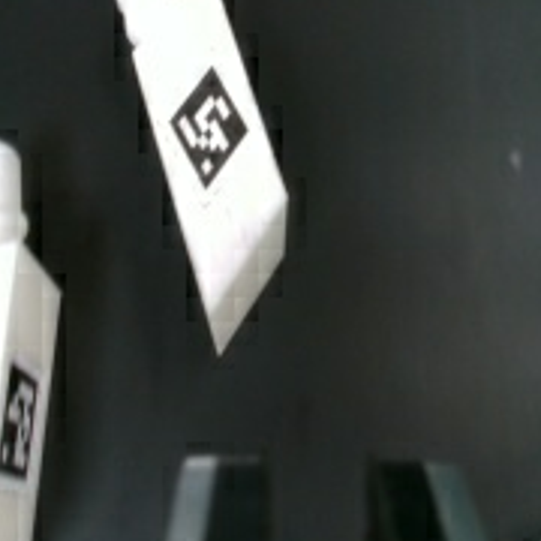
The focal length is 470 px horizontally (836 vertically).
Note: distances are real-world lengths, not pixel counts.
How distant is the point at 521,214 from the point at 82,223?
0.184m

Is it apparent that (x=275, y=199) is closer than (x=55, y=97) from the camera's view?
Yes

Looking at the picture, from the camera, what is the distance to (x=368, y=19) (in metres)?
0.218

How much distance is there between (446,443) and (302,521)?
0.190ft

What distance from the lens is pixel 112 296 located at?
0.192 meters

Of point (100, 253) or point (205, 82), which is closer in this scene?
point (205, 82)

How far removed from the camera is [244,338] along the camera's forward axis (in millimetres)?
190

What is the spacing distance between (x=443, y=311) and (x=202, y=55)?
0.364 feet

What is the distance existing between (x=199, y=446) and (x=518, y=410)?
124mm

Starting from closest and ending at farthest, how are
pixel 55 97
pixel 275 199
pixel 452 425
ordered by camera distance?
pixel 275 199 < pixel 452 425 < pixel 55 97

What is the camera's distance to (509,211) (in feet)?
0.658

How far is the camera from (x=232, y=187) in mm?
164

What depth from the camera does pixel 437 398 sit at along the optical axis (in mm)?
185

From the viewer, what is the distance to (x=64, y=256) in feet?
0.637

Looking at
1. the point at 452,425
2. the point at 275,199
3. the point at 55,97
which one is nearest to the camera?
the point at 275,199

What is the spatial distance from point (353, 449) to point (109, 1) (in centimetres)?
15.4

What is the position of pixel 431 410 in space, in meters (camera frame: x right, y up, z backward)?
(0.063, -0.031, -0.184)

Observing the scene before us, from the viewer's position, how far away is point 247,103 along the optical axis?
0.170 metres

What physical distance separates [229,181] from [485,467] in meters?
0.114

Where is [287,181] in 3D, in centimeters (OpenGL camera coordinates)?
(0.7, 2.1, -20.2)

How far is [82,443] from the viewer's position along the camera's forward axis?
18.1 centimetres

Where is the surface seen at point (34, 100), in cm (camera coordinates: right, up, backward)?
(-10.1, 4.1, -20.7)
